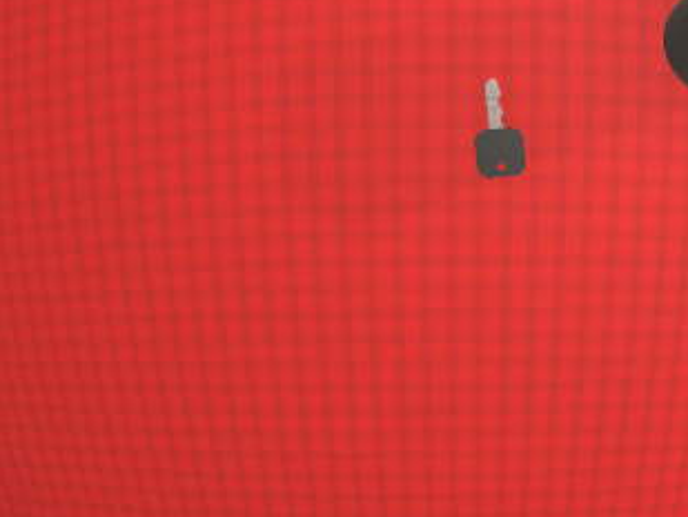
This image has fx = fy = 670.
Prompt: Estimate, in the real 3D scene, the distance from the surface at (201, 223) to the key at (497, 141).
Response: ~154 millimetres

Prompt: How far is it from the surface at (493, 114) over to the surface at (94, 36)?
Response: ~211 millimetres

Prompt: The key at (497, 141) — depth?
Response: ~311 millimetres

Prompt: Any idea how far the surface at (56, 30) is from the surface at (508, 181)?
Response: ~254 millimetres

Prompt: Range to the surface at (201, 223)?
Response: ~342 millimetres

